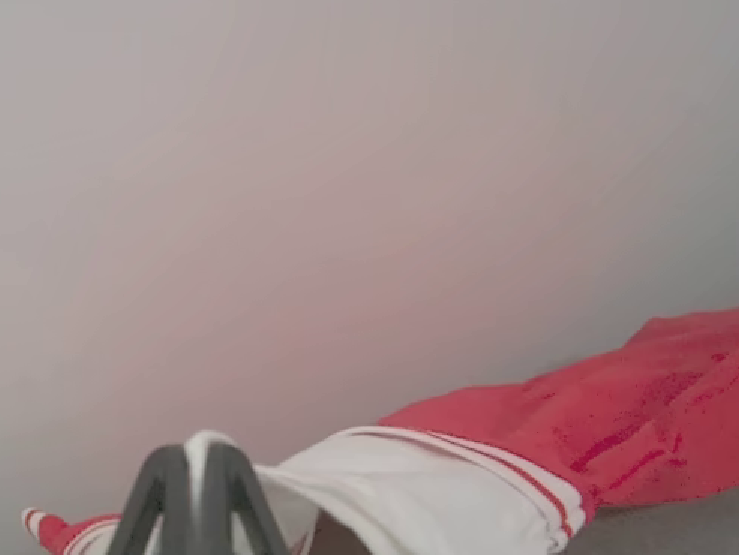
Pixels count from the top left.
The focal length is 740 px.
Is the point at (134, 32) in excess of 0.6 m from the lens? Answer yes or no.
No
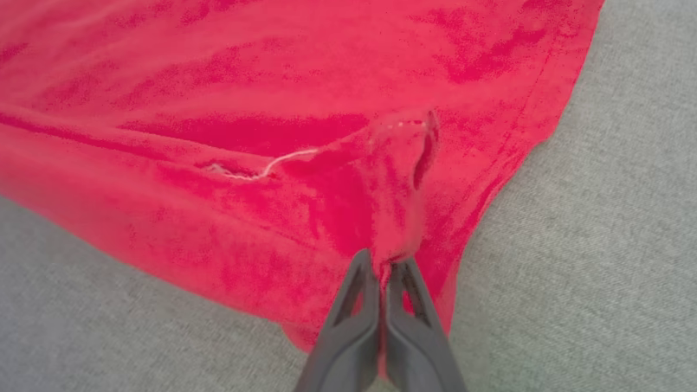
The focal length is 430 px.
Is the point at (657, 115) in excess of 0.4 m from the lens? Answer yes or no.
No
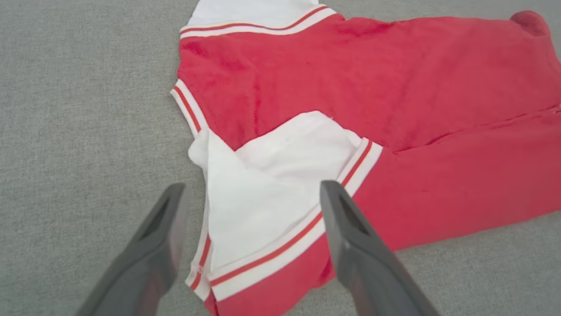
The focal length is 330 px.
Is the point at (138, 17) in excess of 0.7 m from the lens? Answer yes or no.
No
